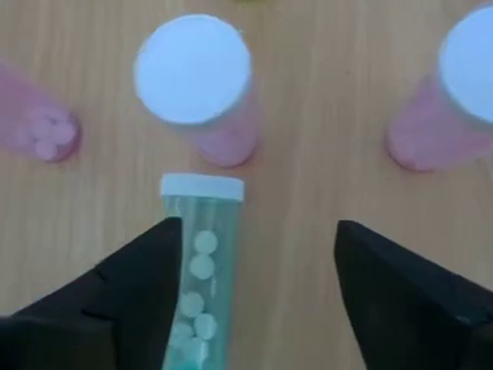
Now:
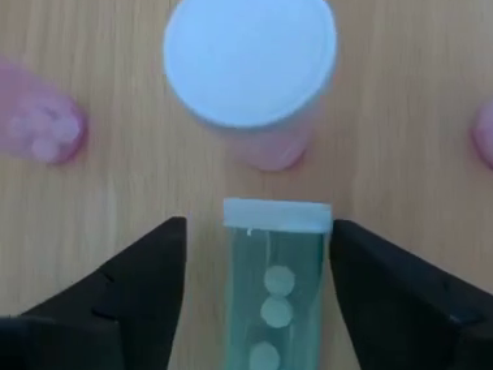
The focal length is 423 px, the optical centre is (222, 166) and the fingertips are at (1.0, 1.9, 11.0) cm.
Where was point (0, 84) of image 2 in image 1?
[15, 96]
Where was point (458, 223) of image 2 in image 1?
[372, 207]
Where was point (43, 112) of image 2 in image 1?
[45, 119]
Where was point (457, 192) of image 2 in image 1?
[372, 183]
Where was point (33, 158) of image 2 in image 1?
[36, 157]
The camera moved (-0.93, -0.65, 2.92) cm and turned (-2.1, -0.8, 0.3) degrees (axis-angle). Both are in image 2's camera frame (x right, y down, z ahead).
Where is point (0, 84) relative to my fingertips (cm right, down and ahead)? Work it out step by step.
Match in image 1: (15, 96)
Lens distortion: small
Without the rotation = (15, 96) rotated by (2.1, 0.8, -0.3) degrees = (21, 82)
Disparity in x = 21 - 0 = 21 px
Pixels from centre = 21 - 222 = -201 px
Depth = (focal length * move right - pixels from centre * move ahead) / disparity = (423 * (-0.93) - (-201) * 2.92) / 21 = (-393.39 - (-586.92)) / 21 = 193.53 / 21 = 9.2 cm
Right of the camera = (x - centre x) * depth / focal length = (0 - 222) * 9.2 / 423 = -4.8 cm
Down from the camera = (y - centre y) * depth / focal length = (84 - 166) * 9.2 / 423 = -1.8 cm
Offset = (right, down, depth) - fingertips = (-4.8, -1.8, 9.2) - (1.0, 1.9, 11.0) = (-5.8, -3.7, -1.8) cm
If I closed now, would that point be between the fingertips? no
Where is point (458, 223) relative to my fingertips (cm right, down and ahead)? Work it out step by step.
Match in image 1: (372, 207)
Lens distortion: small
Without the rotation = (372, 207) rotated by (2.1, 0.8, -0.3) degrees = (378, 191)
Disparity in x = 378 - 458 = -80 px
Pixels from centre = 378 - 222 = 156 px
Depth = (focal length * move right - pixels from centre * move ahead) / disparity = (423 * (-0.93) - 156 * 2.92) / (-80) = (-393.39 - 455.52) / (-80) = -848.91 / (-80) = 10.6 cm
Right of the camera = (x - centre x) * depth / focal length = (458 - 222) * 10.6 / 423 = 5.9 cm
Down from the camera = (y - centre y) * depth / focal length = (223 - 166) * 10.6 / 423 = 1.4 cm
Offset = (right, down, depth) - fingertips = (5.9, 1.4, 10.6) - (1.0, 1.9, 11.0) = (4.9, -0.5, -0.4) cm
If I closed now, would that point be between the fingertips? maybe
